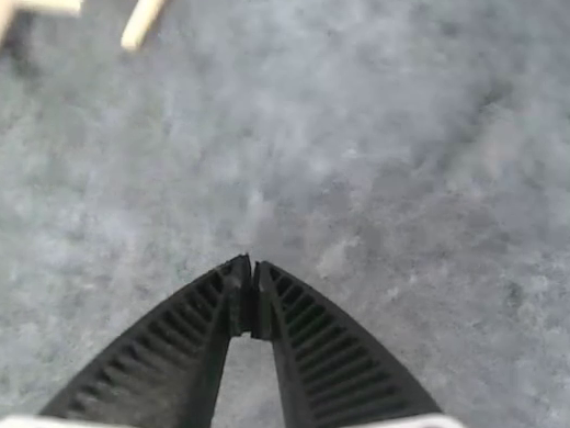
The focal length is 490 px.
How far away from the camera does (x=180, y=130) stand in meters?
0.131

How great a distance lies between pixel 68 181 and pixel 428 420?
10.1 cm

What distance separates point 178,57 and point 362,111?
0.169 feet

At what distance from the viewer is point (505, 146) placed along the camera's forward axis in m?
0.142

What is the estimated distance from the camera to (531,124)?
14.2 cm

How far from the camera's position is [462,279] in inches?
5.74

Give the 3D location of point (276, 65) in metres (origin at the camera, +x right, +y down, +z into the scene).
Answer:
(-0.002, -0.040, 0.132)

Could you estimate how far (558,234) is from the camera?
147 millimetres

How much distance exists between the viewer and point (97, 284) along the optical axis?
0.134m

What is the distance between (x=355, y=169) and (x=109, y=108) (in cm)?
6.8

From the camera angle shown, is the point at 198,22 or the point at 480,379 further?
the point at 480,379

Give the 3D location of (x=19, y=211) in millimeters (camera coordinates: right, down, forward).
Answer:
(-68, -1, 128)

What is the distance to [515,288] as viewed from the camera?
0.148m

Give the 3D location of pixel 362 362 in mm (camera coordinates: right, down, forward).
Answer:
(15, 28, 94)

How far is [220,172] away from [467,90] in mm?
73

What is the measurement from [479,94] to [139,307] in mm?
112

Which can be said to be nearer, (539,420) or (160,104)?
(160,104)

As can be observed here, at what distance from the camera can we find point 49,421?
3.02 inches

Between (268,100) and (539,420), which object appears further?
(539,420)

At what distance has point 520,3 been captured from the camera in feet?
0.447

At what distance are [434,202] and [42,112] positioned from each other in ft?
0.355
